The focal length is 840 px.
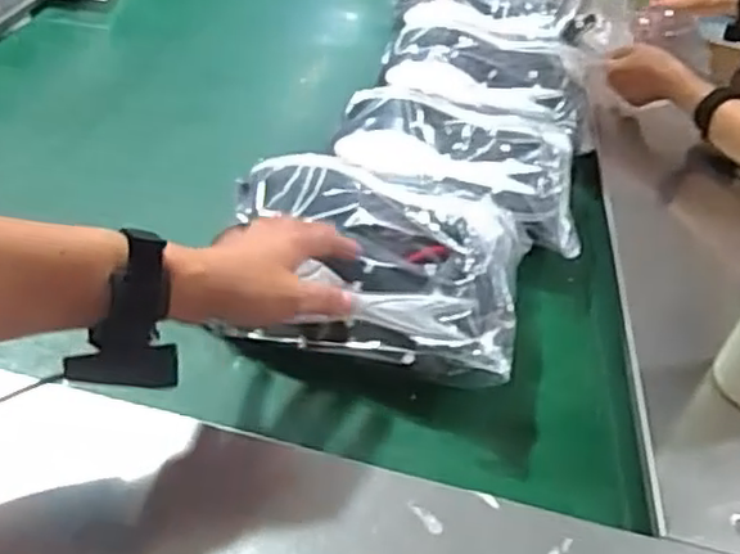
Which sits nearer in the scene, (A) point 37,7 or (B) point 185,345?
(B) point 185,345

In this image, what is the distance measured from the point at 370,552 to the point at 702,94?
819 mm

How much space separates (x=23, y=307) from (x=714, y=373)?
0.58 metres

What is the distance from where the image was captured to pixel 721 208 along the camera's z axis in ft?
3.75

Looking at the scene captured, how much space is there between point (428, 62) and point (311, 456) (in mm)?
680

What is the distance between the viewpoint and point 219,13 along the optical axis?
1.37m

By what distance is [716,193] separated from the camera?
45.58 inches

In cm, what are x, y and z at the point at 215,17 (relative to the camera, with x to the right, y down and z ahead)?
(-25.3, -42.3, 135.2)

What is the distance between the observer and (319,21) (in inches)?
55.44

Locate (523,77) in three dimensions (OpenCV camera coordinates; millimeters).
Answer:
(198, -258, 1096)

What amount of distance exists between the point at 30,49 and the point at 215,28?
30.4 cm

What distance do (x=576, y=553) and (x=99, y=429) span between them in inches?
13.28

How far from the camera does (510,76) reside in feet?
3.61

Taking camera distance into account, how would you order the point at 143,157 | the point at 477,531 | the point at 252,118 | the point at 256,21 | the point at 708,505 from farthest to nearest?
the point at 256,21, the point at 252,118, the point at 143,157, the point at 708,505, the point at 477,531

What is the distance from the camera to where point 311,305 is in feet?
1.87

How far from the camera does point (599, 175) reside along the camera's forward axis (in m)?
1.08

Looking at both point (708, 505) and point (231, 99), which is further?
point (231, 99)

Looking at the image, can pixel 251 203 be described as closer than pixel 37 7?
Yes

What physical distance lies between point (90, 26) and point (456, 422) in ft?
2.75

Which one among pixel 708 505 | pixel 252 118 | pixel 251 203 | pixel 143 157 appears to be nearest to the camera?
pixel 708 505

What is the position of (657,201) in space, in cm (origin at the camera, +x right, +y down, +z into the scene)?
(39.1, -10.4, 117.3)

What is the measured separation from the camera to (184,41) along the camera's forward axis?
4.051 ft

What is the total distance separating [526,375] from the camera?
76.3cm
